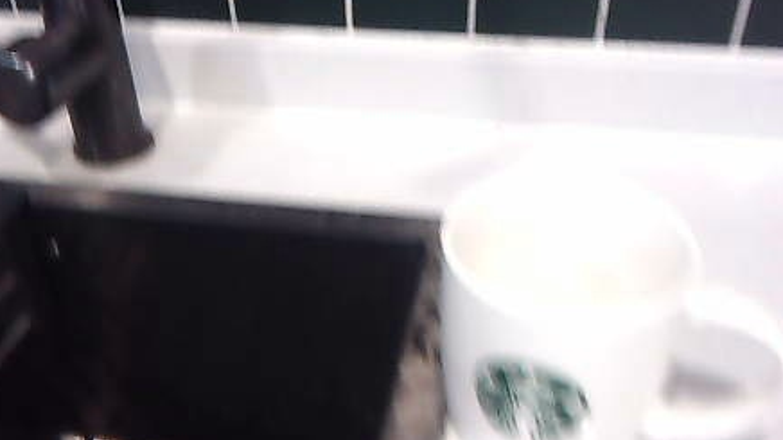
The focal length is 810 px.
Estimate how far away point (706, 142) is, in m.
0.503
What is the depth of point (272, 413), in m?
0.524
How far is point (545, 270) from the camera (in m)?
0.316
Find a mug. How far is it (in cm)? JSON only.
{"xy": [573, 284], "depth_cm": 31.6}
